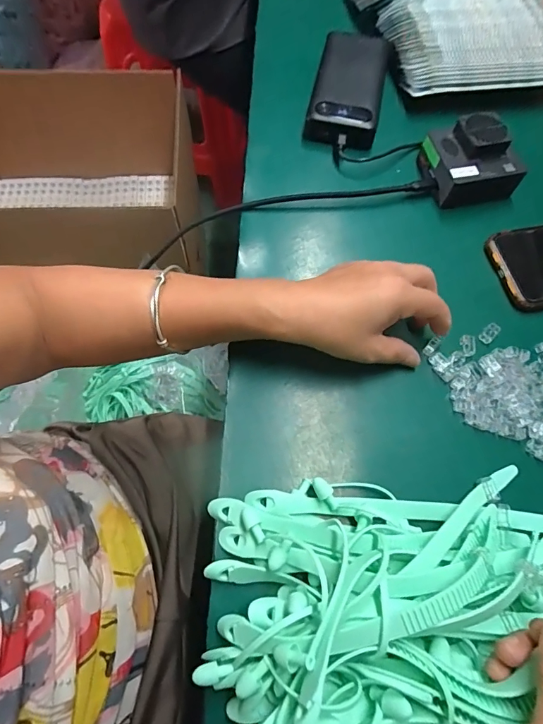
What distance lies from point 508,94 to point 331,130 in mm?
202

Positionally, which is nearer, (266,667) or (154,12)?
(266,667)

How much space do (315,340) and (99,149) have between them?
930 millimetres

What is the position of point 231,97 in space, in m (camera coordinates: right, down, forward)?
(-0.089, -0.594, 0.912)

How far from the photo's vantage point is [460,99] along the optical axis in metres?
0.430

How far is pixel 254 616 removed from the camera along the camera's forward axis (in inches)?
9.16

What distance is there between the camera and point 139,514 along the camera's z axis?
397 mm

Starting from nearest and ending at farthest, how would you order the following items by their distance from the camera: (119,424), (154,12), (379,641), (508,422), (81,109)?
(379,641)
(508,422)
(119,424)
(154,12)
(81,109)

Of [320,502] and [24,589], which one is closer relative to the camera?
[24,589]

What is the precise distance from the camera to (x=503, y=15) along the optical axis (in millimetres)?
443

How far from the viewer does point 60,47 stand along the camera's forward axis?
1377mm

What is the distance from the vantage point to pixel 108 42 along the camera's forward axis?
95.1 cm

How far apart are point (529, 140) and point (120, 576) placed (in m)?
0.655

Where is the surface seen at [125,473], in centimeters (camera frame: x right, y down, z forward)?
(-14.7, 11.2, 40.9)

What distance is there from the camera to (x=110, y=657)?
11.87 inches

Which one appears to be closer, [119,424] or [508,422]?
[508,422]

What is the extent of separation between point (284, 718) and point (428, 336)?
27.2cm

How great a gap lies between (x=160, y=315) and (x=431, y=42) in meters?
0.419

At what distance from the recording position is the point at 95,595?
305 mm

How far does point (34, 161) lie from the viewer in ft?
3.143

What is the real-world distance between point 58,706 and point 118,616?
0.238 ft

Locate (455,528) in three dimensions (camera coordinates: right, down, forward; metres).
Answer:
(0.118, 0.107, 0.261)

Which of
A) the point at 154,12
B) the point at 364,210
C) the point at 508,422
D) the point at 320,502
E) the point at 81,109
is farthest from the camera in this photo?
the point at 81,109
